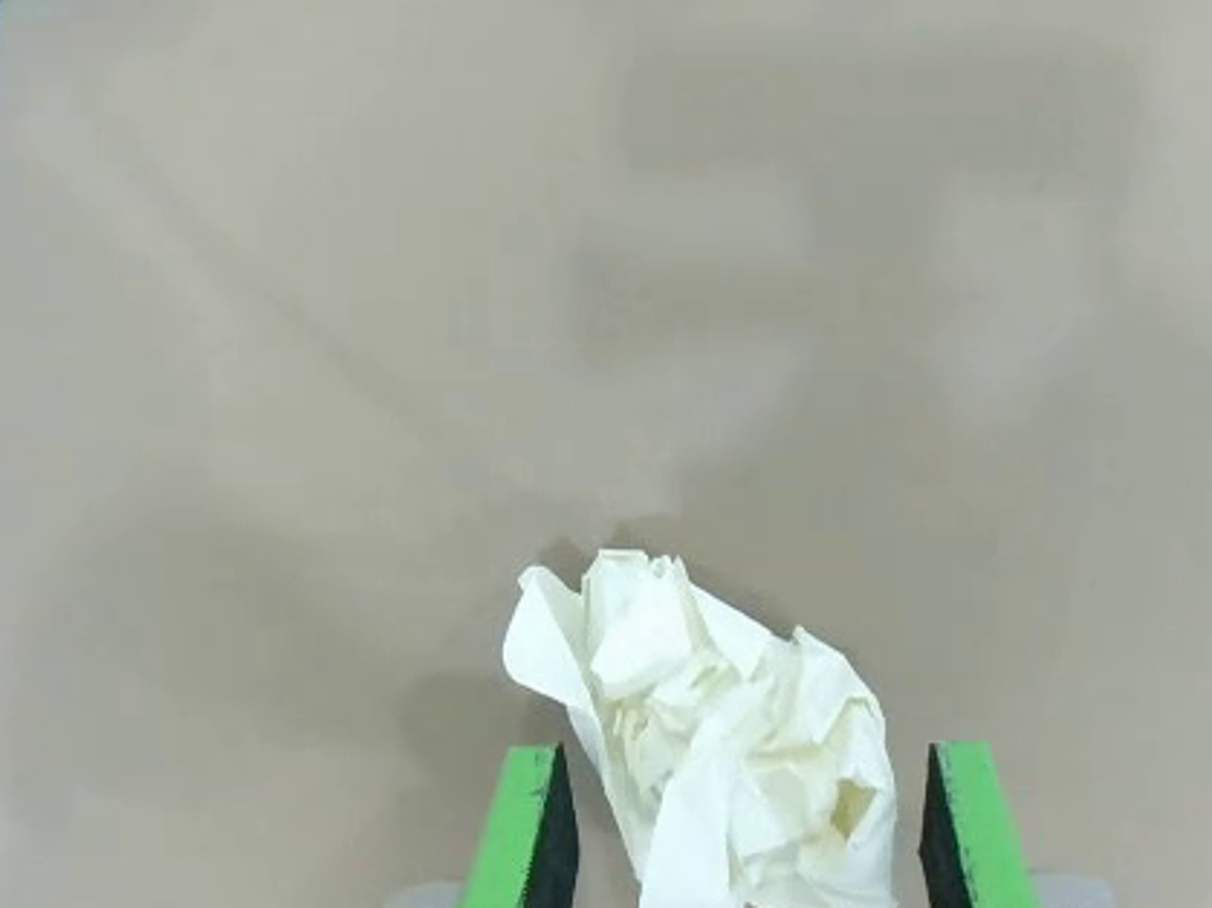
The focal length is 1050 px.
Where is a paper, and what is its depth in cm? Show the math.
Pixel: (739, 744)
Edges: (612, 804), (854, 675)
Size in pixels = sqrt((854 - 612)**2 + (804 - 675)**2) = 274 px
True size ~ 4.1 cm
Depth = focal length * true size / size in pixels = 1050 * 4.1 / 274 = 15.7 cm
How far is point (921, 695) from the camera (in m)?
0.166
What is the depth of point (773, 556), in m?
0.163
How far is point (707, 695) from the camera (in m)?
0.147
